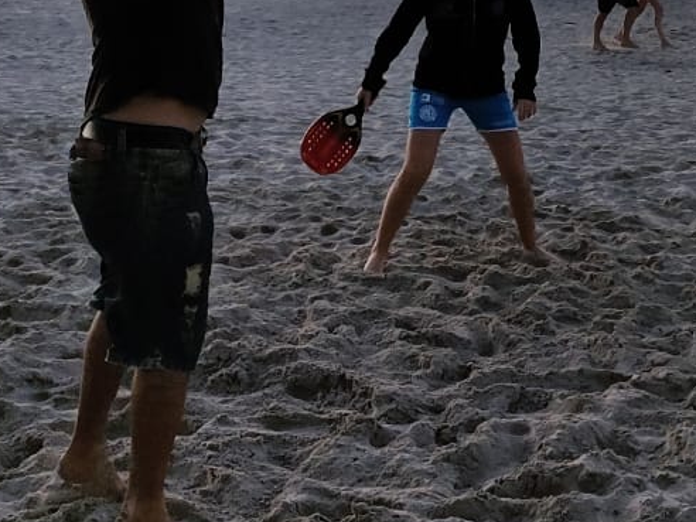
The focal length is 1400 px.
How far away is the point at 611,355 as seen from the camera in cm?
534

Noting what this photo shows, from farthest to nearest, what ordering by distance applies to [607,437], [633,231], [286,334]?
[633,231]
[286,334]
[607,437]

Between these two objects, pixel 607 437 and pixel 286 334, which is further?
pixel 286 334

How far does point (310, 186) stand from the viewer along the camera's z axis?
838 centimetres

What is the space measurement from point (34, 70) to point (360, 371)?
9.05m

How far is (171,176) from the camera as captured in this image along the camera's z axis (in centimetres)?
347

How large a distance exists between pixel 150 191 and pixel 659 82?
32.3ft

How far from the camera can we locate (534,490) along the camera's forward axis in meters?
4.25

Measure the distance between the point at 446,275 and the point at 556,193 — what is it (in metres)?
1.77

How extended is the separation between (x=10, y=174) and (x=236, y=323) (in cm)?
334

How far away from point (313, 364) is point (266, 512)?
1.16 meters

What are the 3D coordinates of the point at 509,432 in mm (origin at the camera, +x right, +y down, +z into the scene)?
(540, 568, 4685)

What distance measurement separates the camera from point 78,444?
13.9ft

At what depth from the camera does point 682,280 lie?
6.25 meters

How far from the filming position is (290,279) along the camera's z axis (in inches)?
255

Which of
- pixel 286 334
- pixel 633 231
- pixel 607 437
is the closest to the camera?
pixel 607 437

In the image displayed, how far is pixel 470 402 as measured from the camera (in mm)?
4954

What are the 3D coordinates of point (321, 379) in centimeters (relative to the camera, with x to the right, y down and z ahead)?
(-8, 43, 524)

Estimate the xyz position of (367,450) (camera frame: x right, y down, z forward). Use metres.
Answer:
(0.07, 0.60, 4.61)

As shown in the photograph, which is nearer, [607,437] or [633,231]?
[607,437]

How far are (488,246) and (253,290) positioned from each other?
119 centimetres

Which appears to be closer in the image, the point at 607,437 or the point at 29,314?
the point at 607,437

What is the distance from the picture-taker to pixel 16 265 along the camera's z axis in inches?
267
